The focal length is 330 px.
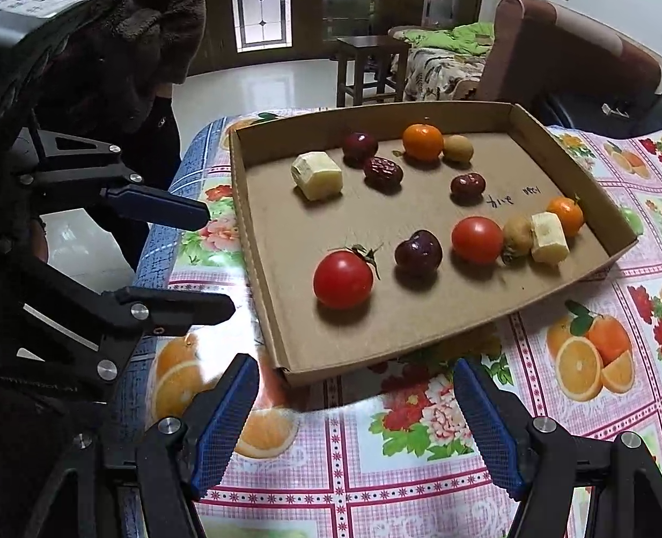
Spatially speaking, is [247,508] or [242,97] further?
[242,97]

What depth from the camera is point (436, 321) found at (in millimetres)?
188

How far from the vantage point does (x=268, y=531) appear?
0.121 meters

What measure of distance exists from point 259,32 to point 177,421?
3.194m

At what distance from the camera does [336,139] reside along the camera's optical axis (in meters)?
0.280

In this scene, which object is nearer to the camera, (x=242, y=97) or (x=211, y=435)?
(x=211, y=435)

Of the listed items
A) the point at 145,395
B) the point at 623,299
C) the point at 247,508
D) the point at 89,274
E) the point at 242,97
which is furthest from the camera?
the point at 242,97

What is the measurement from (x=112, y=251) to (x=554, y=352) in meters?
1.500

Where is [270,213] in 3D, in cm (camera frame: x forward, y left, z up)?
(23.8, 4.5, 4.1)

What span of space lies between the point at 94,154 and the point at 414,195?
0.728 feet

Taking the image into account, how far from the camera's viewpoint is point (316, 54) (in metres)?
2.620

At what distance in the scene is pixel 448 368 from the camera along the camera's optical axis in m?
0.175

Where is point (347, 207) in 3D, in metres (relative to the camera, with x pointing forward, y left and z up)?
(0.240, -0.012, 0.045)

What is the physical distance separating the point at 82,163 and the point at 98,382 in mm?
120

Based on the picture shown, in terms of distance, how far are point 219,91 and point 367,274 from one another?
103.84 inches

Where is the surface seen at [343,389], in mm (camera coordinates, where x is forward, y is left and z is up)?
(169, -6, -64)

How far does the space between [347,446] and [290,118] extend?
9.58 inches

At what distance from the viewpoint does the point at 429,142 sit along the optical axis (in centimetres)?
25.3

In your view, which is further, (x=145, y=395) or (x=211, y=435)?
(x=145, y=395)

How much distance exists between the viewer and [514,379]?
167 millimetres

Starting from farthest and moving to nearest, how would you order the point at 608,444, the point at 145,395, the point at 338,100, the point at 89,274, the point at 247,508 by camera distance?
the point at 338,100, the point at 89,274, the point at 145,395, the point at 247,508, the point at 608,444

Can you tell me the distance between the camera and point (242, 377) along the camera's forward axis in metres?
0.105

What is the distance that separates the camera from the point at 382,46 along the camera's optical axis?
1507 mm
